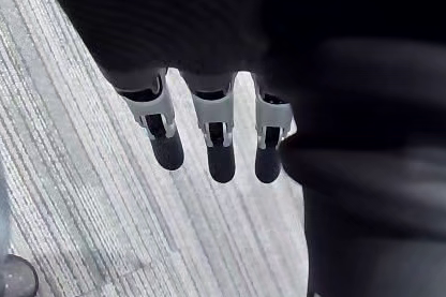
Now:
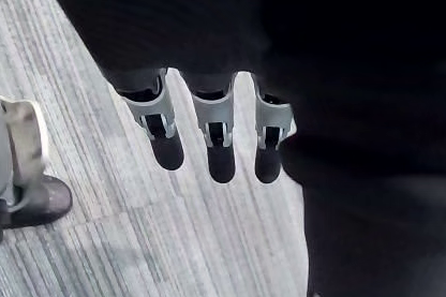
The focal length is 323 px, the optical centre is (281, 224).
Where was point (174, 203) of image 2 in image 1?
[169, 260]
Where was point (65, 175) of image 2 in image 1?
[26, 247]
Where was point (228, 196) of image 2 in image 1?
[231, 242]
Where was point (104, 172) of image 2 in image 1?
[77, 234]
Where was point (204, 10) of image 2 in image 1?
on the gripper
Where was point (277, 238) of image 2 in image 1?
[289, 284]
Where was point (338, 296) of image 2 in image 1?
on the gripper
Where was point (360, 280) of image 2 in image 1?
on the gripper
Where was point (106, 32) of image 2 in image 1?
on the gripper
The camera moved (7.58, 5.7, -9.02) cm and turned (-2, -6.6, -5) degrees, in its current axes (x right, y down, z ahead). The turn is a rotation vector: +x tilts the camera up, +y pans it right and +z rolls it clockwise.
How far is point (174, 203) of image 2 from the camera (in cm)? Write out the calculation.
Same point in image 1: (169, 260)
Lens distortion: small
Corrected for the turn = (169, 260) rotated by (2, 6.6, 5) degrees = (207, 240)
Parallax in y = 240 - 203 = 37 px
Pixels from centre = 240 - 224 = 16 px
Depth = (focal length * move down - pixels from centre * move ahead) / parallax = (323 * 5.7 - 16 * (-9.02)) / 37 = (1841.1 - (-144.32)) / 37 = 1985.42 / 37 = 53.7 cm
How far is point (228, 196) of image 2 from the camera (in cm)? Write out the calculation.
Same point in image 1: (231, 242)
Lens distortion: small
Corrected for the turn = (231, 242) rotated by (2, 6.6, 5) degrees = (268, 228)
Parallax in x = 268 - 228 = 40 px
Pixels from centre = 268 - 281 = -13 px
Depth = (focal length * move right - pixels from centre * move ahead) / parallax = (323 * 7.58 - (-13) * (-9.02)) / 40 = (2448.34 - 117.26) / 40 = 2331.08 / 40 = 58.3 cm
